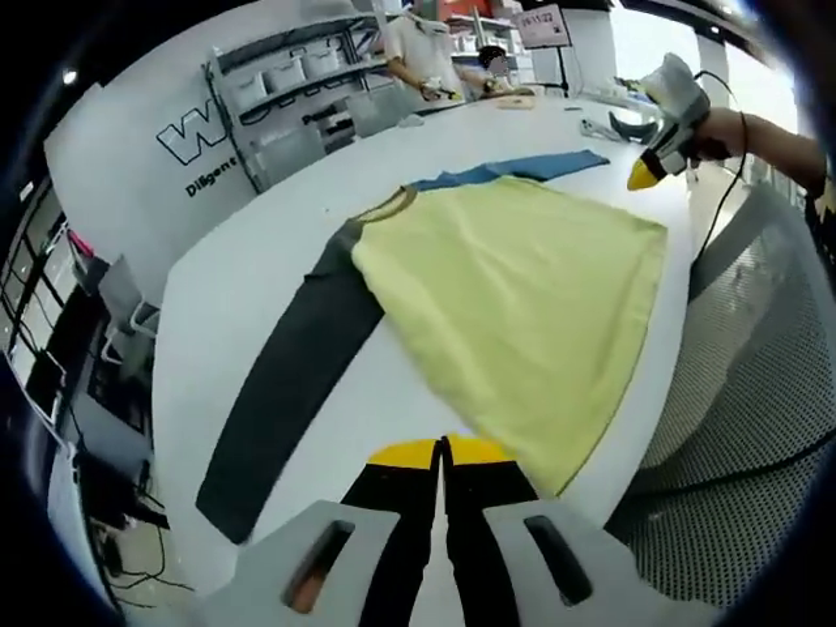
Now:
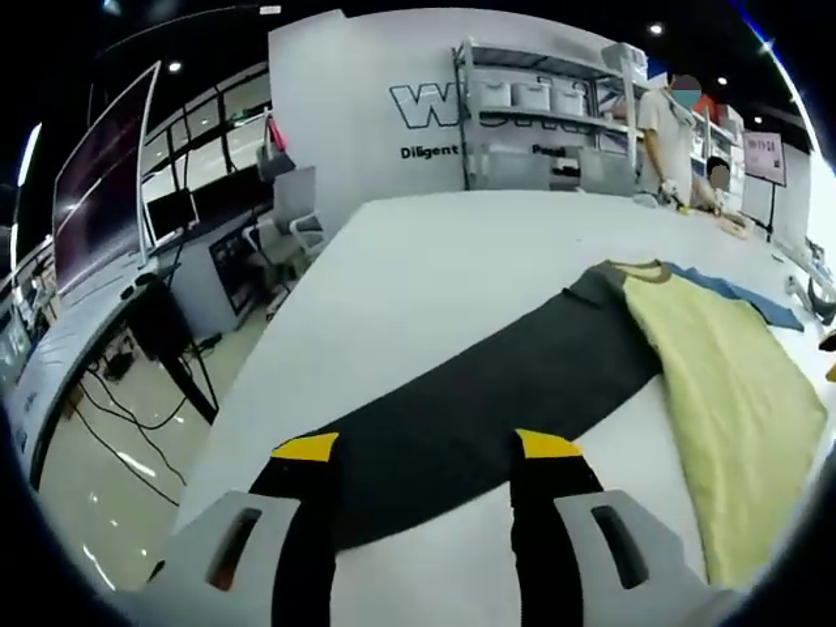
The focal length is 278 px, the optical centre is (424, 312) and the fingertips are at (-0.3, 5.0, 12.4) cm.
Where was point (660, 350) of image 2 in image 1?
[377, 289]
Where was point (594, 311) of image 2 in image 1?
[330, 280]
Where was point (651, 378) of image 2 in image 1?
[382, 316]
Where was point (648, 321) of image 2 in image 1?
[365, 265]
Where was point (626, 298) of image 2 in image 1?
[352, 252]
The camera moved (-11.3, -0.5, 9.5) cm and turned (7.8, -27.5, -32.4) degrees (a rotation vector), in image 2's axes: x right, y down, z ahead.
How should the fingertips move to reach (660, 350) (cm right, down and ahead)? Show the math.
Match in image 1: (377, 289)
Lens distortion: too large to triangulate
Depth: about 17.1 cm
Right of the camera: about 20.0 cm
Down from the camera: about 3.2 cm
Offset = (right, down, depth) - fingertips = (20.0, 3.2, 17.1) - (-0.3, 5.0, 12.4) = (20.3, -1.8, 4.7) cm
Is that point where the fingertips would close? no
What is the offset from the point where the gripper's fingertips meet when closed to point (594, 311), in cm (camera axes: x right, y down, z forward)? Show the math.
Match in image 1: (330, 280)
Lens distortion: too large to triangulate
Depth: about 25.7 cm
Right of the camera: about 18.2 cm
Down from the camera: about -0.1 cm
Offset = (right, down, depth) - fingertips = (18.2, -0.1, 25.7) - (-0.3, 5.0, 12.4) = (18.5, -5.1, 13.3) cm
Is that point where the fingertips would close? no
